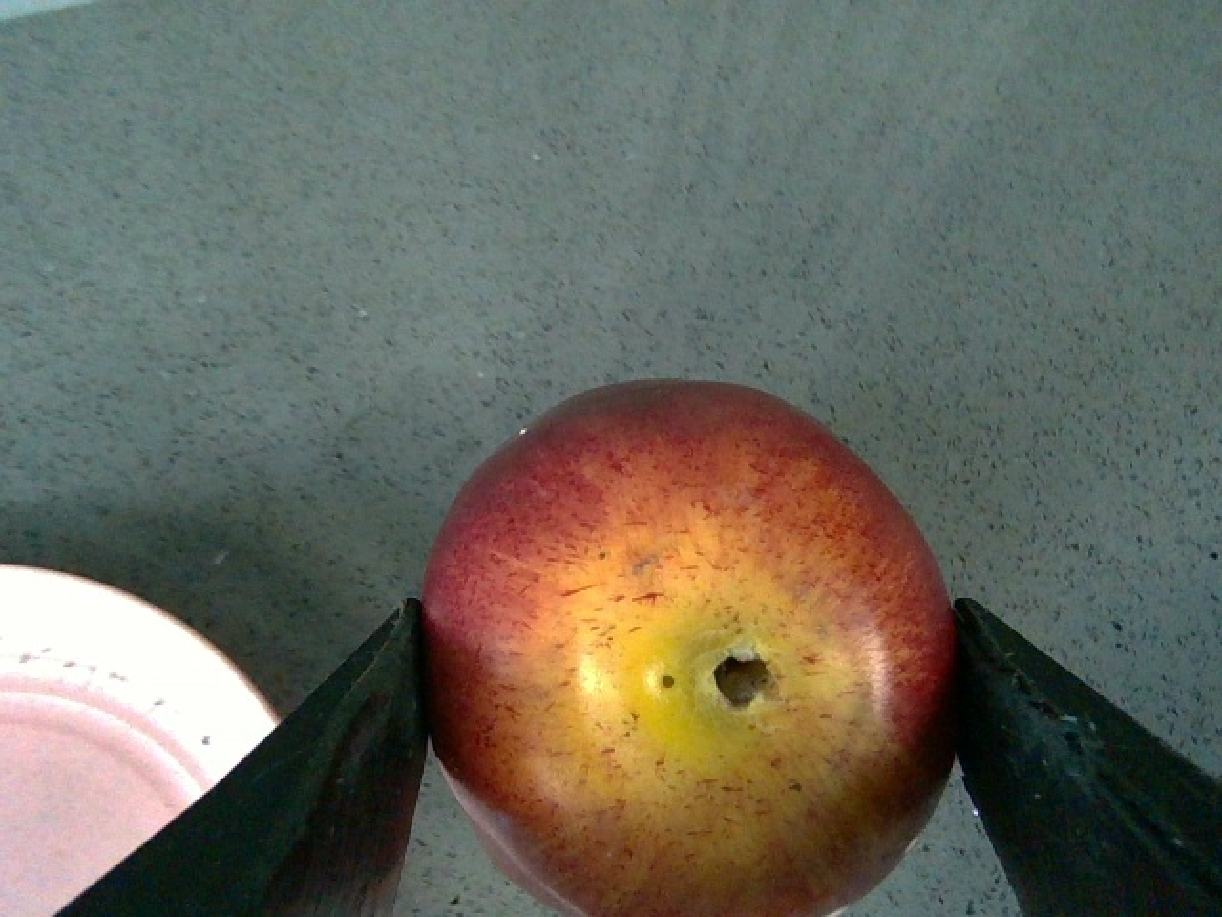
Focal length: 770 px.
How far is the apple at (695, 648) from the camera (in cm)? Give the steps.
True span ~ 6.2 cm
Edge pixels: (424, 648), (953, 648)
Span in the image = 953 - 424 = 529 px
Distance from the camera = focal length * true span / span in the image = 770 * 6.2 / 529 = 9.0 cm
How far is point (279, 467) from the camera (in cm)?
24.7
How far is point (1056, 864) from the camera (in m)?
0.072
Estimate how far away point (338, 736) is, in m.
0.074
